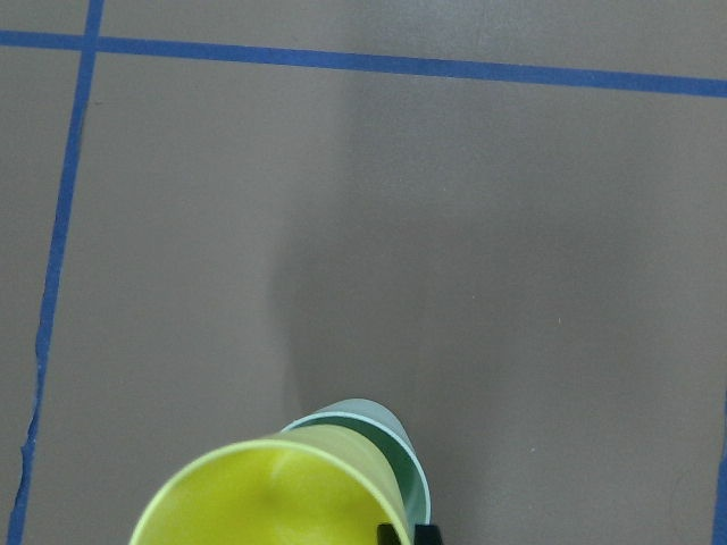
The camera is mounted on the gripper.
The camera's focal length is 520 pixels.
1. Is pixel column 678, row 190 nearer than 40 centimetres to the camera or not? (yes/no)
yes
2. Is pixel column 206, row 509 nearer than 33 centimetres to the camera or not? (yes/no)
yes
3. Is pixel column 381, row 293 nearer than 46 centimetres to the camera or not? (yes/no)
yes
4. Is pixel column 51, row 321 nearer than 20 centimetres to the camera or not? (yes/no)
no
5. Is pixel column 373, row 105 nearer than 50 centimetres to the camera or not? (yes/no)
yes
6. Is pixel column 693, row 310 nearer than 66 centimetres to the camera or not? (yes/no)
yes
